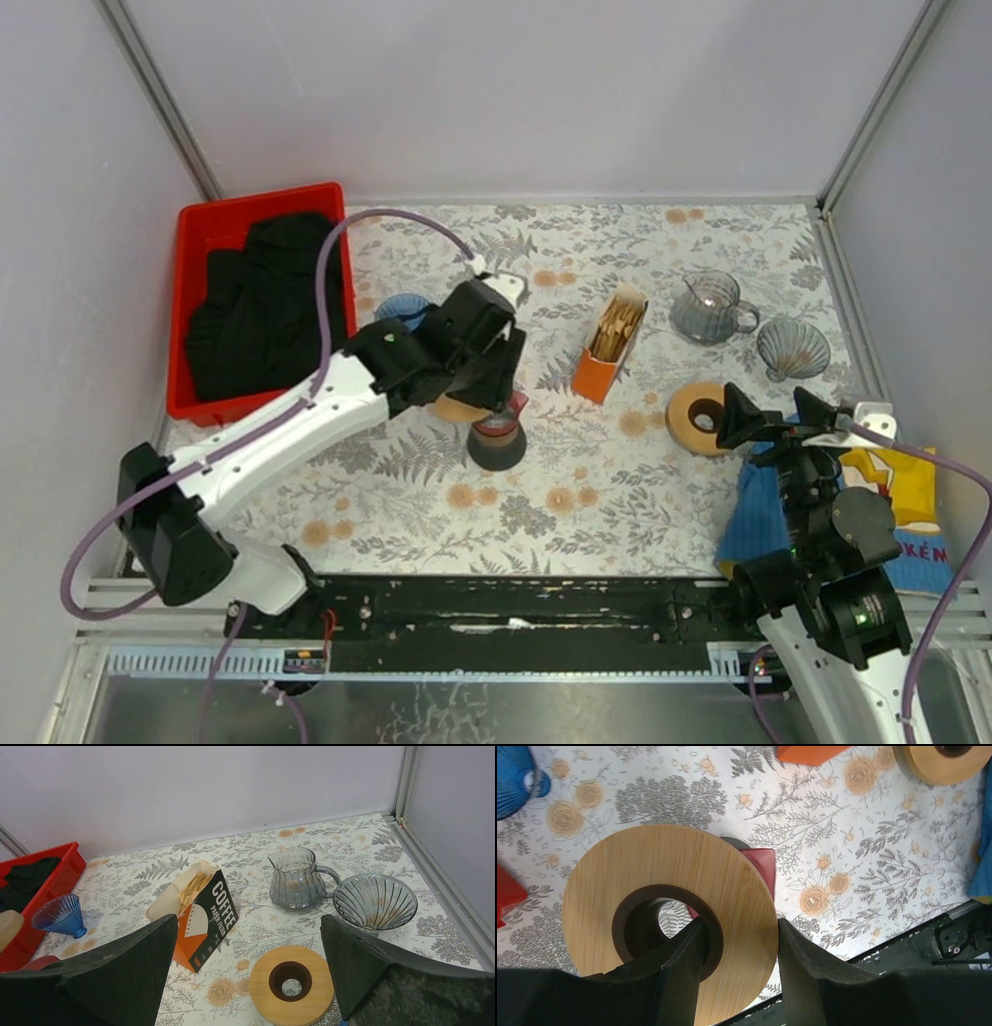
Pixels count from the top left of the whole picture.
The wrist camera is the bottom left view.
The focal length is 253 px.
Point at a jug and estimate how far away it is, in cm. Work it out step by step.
Location: (295, 883)
Endpoints: (271, 879), (338, 877)
Size in the image = sqrt((338 - 271)^2 + (879 - 877)^2) = 67 px
Real size ≈ 11.8 cm
Depth = focal length * real size / size in the image = 253 * 11.8 / 67 = 44.6 cm
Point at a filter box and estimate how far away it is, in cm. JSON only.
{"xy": [213, 921], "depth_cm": 42.9}
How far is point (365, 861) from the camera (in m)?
0.540
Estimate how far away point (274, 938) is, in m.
0.448
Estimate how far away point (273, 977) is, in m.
0.366
